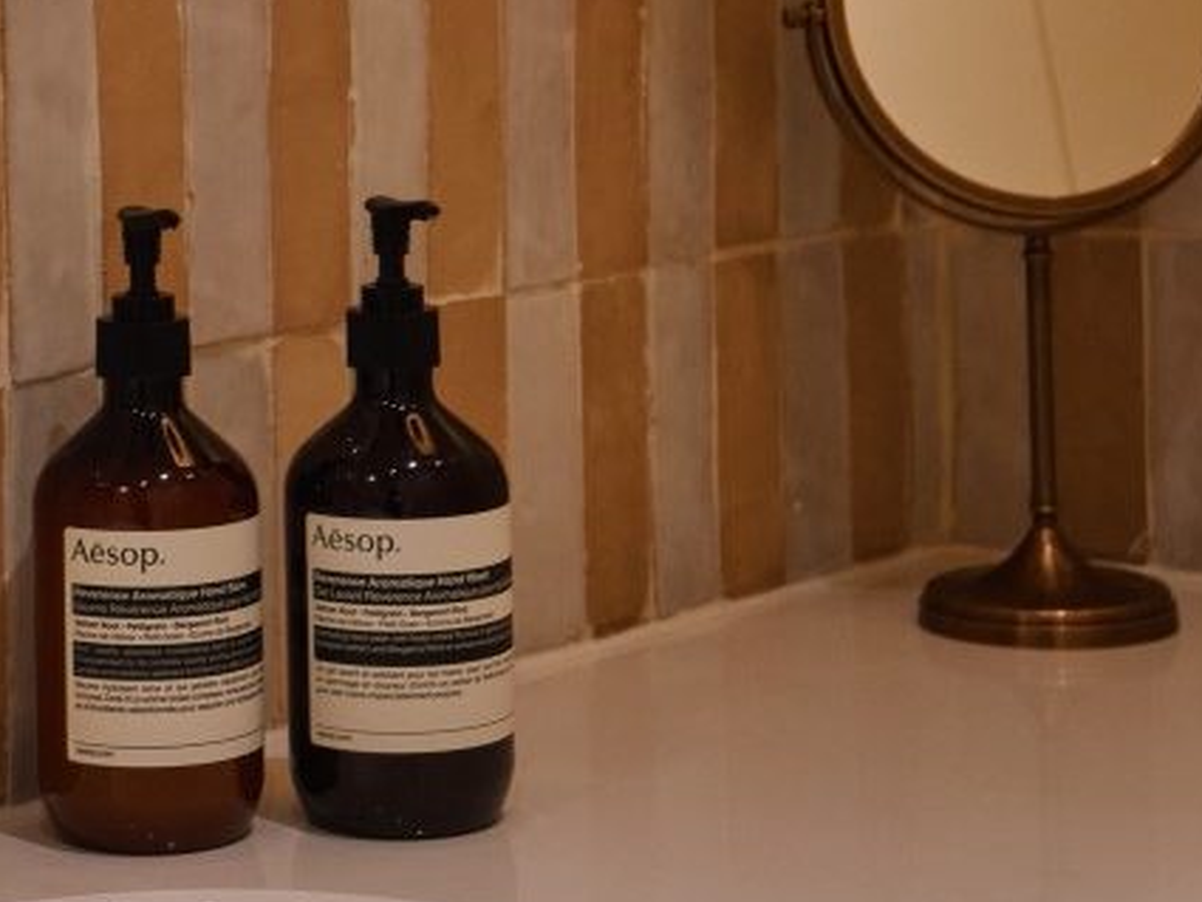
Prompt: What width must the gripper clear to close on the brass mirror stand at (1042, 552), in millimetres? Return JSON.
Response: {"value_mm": 89}

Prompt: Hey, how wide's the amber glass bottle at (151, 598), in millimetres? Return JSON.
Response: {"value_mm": 72}

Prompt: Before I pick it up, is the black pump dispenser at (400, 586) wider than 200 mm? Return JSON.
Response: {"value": false}

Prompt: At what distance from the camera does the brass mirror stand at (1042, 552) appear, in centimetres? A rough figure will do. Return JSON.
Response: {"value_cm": 210}

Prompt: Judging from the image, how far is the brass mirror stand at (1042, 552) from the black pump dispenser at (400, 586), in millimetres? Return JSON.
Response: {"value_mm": 403}

